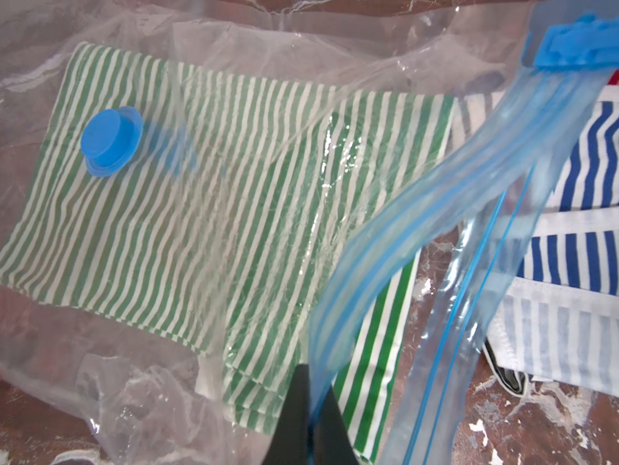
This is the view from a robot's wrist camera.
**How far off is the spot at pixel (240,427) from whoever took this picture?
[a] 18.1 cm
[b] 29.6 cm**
a

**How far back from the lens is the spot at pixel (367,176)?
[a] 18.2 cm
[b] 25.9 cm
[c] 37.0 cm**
a

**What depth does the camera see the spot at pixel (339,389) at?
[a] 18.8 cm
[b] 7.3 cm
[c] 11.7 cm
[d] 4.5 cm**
a

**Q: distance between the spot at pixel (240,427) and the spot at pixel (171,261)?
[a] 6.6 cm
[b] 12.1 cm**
b

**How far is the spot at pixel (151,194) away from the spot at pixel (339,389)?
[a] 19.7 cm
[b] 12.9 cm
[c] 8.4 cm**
a

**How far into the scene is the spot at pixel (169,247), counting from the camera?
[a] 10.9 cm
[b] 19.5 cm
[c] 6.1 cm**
b

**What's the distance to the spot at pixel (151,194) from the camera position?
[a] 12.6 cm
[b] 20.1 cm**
b

